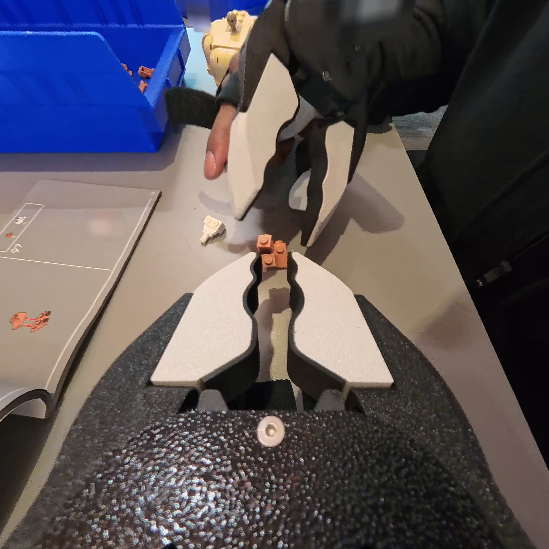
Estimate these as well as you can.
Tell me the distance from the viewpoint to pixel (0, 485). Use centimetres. 12.7 centimetres from the camera.
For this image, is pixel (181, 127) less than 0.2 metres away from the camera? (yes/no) no
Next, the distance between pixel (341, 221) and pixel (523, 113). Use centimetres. That's roughly 13.9 centimetres.
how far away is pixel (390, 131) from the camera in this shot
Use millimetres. Roughly 293 millimetres.
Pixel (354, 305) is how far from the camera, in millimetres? That's 89 millimetres.
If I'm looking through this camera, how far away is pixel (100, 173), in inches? Its depth is about 9.7 inches.
